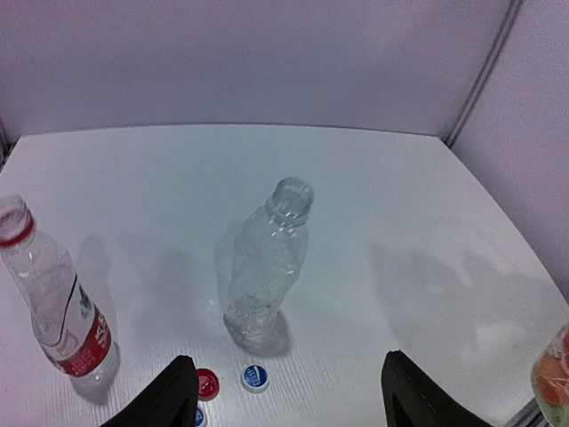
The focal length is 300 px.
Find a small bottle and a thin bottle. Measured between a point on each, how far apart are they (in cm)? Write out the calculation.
Small bottle: pixel (55, 307), depth: about 17.5 cm
Thin bottle: pixel (267, 267), depth: about 24.0 cm
Gap across the image: about 15.8 cm
Depth gap = 24.0 - 17.5 = 6.5 cm
Distance = sqrt(gap across the image^2 + depth gap^2) = sqrt(15.8^2 + 6.5^2) = 17.1 cm
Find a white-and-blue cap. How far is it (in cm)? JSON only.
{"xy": [254, 378], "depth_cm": 28.7}
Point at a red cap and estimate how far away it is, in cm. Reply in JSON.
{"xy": [207, 383], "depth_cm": 27.7}
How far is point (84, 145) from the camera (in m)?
0.501
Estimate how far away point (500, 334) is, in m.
0.370
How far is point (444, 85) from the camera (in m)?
0.654
